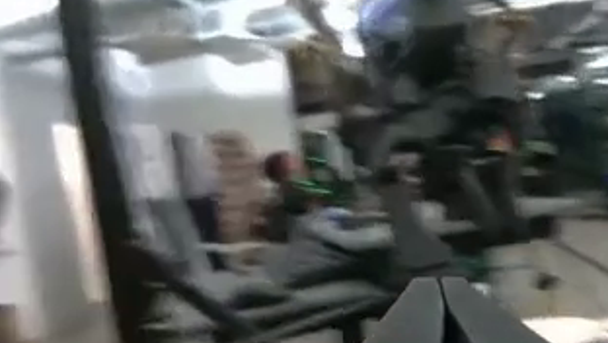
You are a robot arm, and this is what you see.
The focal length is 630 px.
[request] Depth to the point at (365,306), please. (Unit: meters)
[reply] about 1.09 meters
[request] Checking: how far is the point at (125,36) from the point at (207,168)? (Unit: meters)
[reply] about 1.16 meters
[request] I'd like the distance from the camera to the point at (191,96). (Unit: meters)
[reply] about 5.08 meters
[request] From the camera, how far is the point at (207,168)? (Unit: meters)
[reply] about 5.07 meters
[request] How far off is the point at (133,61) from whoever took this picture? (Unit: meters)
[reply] about 5.03 meters
